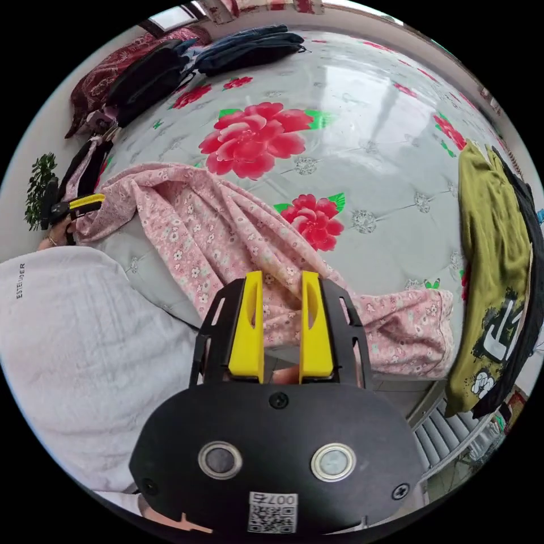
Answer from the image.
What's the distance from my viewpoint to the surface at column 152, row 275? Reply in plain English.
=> From the lens, the surface at column 152, row 275 is about 20.4 cm away.
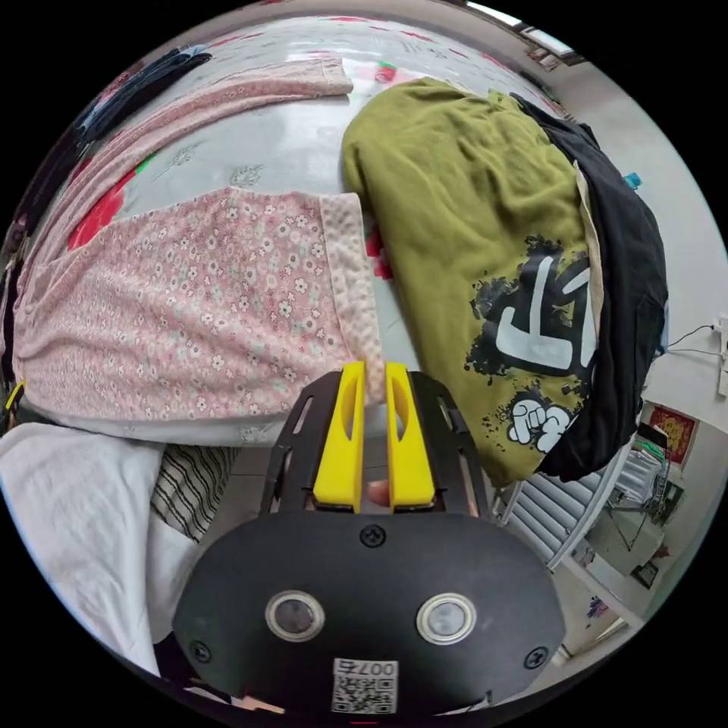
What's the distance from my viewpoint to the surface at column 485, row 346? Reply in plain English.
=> From the lens, the surface at column 485, row 346 is about 17.8 cm away.
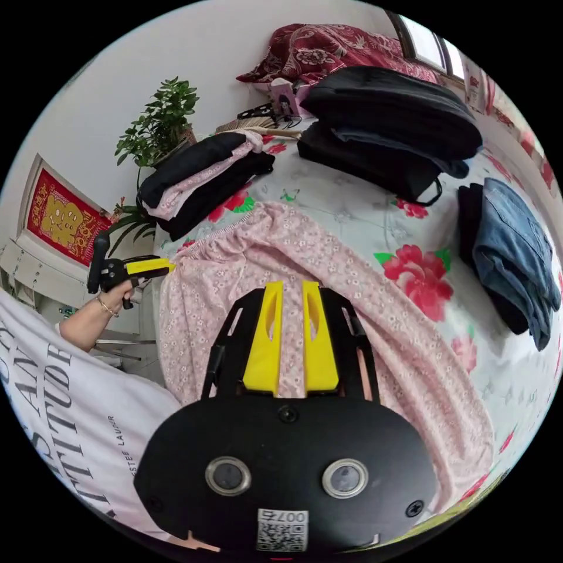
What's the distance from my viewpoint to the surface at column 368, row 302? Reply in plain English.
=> From the lens, the surface at column 368, row 302 is about 20.2 cm away.
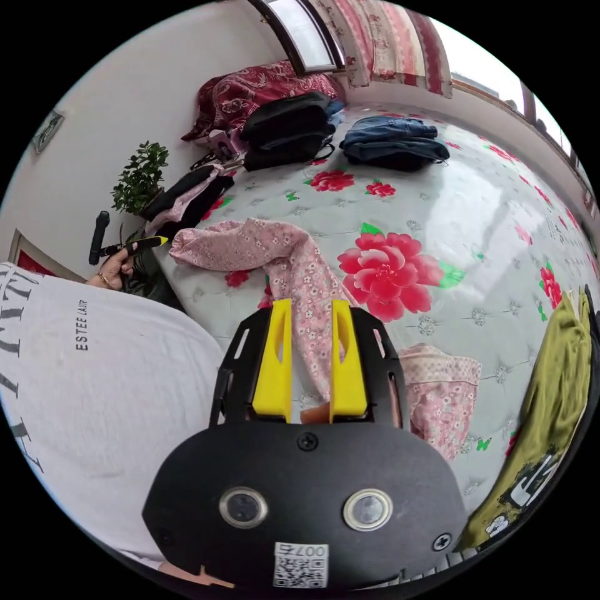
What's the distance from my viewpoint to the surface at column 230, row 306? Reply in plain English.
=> From the lens, the surface at column 230, row 306 is about 33.2 cm away.
